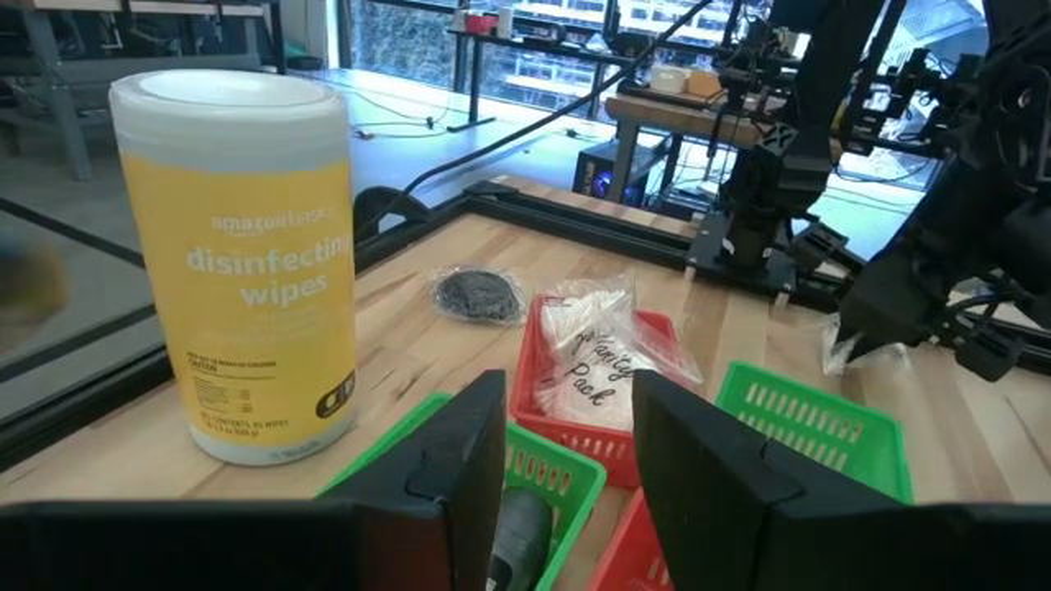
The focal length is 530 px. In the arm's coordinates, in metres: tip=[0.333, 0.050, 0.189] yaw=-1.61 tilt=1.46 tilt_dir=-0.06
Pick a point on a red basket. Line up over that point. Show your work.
Red basket: at (603, 444)
Where the gripper would land: below the image
Gap right in the image ~ 0.056 m
Gap up in the image ~ 0.163 m
Image right, in the arm's axes = (cos(yaw), sin(yaw)) = (cos(-1.61), sin(-1.61)) = (-0.039, -0.999)
Image up, in the arm's axes = (-sin(yaw), cos(yaw)) = (0.999, -0.039)
Move = gap right * image right + gap up * image up = 0.056 * (-0.039, -0.999) + 0.163 * (0.999, -0.039) = (0.161, -0.062) m
Target = tip + move = (0.333, 0.050) + (0.161, -0.062) = (0.494, -0.012) m
Distance to move = sqrt(0.161**2 + (-0.062)**2) = 0.173 m
Lined up to begin with (within 0.02 m)? 0.173 >= 0.02, so no
